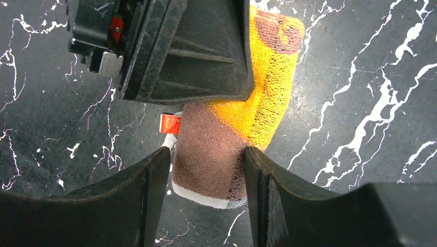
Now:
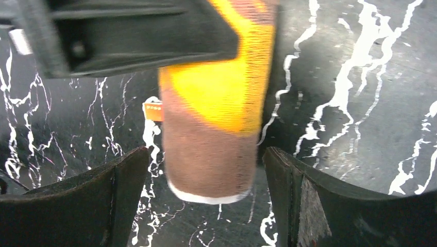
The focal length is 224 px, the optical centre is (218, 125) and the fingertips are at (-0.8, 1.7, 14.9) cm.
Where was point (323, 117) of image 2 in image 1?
[340, 155]
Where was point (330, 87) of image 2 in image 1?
[350, 132]
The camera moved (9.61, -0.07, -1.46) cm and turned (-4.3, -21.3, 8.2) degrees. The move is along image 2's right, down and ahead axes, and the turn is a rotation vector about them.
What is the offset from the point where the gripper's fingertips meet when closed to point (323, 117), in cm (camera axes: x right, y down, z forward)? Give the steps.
Same point in image 1: (340, 155)
Lens distortion: small
Corrected for the turn = (340, 155) rotated by (4.3, 21.3, -8.2) degrees = (486, 114)
Disparity in x = 486 − 323 = 163 px
Pixels from centre = 486 − 218 = 268 px
Depth = (focal length × move right − pixels from centre × move ahead) ÷ disparity = (224 × 9.61 − 268 × (-1.46)) ÷ 163 = (2152.64 − (-391.28)) ÷ 163 = 2543.92 ÷ 163 = 15.6 cm
Right of the camera = (x − centre x) × depth ÷ focal length = (323 − 218) × 15.6 ÷ 224 = 7.3 cm
Down from the camera = (y − centre y) × depth ÷ focal length = (117 − 125) × 15.6 ÷ 224 = -0.6 cm
Offset = (right, down, depth) − fingertips = (7.3, -0.6, 15.6) − (-0.8, 1.7, 14.9) = (8.1, -2.3, 0.7) cm
Would closing now pinch that exact spot? no
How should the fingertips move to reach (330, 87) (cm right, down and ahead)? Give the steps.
Same point in image 1: (350, 132)
Lens distortion: small
Corrected for the turn = (350, 132) rotated by (4.3, 21.3, -8.2) degrees = (502, 80)
Disparity in x = 502 − 330 = 172 px
Pixels from centre = 502 − 218 = 284 px
Depth = (focal length × move right − pixels from centre × move ahead) ÷ disparity = (224 × 9.61 − 284 × (-1.46)) ÷ 172 = (2152.64 − (-414.64)) ÷ 172 = 2567.28 ÷ 172 = 14.9 cm
Right of the camera = (x − centre x) × depth ÷ focal length = (330 − 218) × 14.9 ÷ 224 = 7.5 cm
Down from the camera = (y − centre y) × depth ÷ focal length = (87 − 125) × 14.9 ÷ 224 = -2.5 cm
Offset = (right, down, depth) − fingertips = (7.5, -2.5, 14.9) − (-0.8, 1.7, 14.9) = (8.3, -4.2, 0.0) cm
Would closing now pinch that exact spot? no
